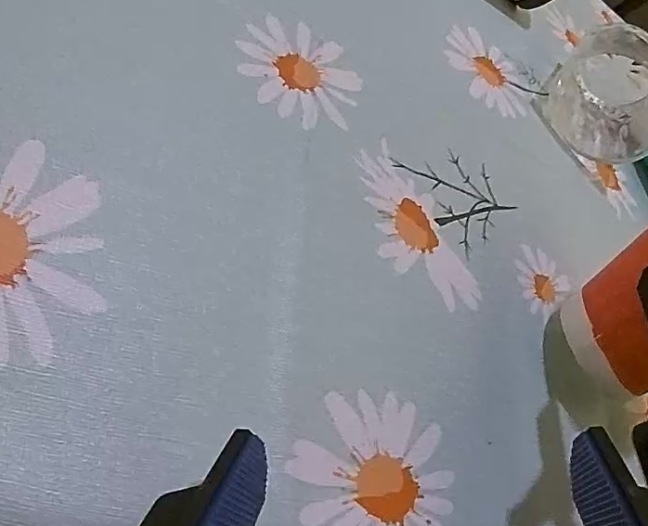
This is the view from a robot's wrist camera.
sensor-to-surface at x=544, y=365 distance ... 8.9 in
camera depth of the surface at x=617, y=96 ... 12.9 in
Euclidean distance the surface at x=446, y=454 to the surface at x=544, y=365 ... 2.8 in
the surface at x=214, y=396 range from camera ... 6.0 in
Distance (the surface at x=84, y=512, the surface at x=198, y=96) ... 5.3 in
